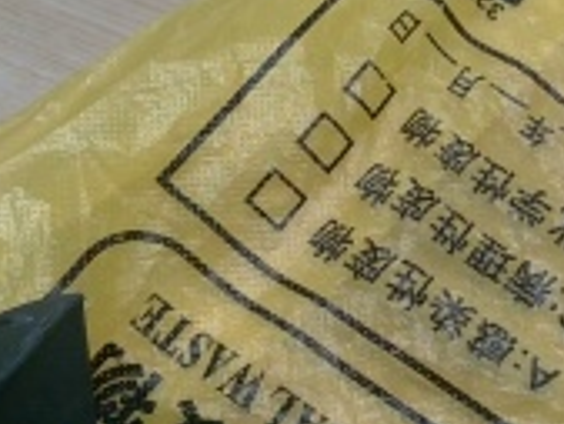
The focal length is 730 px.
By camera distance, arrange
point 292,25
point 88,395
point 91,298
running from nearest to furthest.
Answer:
point 88,395 → point 91,298 → point 292,25

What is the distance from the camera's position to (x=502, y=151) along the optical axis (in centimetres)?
12.4

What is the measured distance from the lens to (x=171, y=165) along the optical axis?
12.0cm

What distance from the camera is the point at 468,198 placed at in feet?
0.391

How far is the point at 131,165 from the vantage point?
0.394ft

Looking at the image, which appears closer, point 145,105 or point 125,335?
point 125,335

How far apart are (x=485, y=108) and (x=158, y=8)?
0.067 meters

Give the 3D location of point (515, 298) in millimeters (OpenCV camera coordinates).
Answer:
(36, 13, 108)

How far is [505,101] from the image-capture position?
0.428 ft

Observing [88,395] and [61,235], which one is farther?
[61,235]

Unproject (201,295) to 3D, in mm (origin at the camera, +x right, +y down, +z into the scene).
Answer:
(-12, 13, 111)

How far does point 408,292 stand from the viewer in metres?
0.110

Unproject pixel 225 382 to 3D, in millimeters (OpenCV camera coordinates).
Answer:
(-8, 25, 103)

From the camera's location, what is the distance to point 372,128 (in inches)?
4.95

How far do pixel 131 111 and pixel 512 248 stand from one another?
66 millimetres

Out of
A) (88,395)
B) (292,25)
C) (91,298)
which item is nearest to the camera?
(88,395)

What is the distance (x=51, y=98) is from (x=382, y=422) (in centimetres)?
8.1

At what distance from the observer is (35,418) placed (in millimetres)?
74

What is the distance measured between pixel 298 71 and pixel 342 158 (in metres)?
0.017

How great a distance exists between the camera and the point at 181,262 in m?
0.113

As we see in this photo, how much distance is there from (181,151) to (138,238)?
16 millimetres
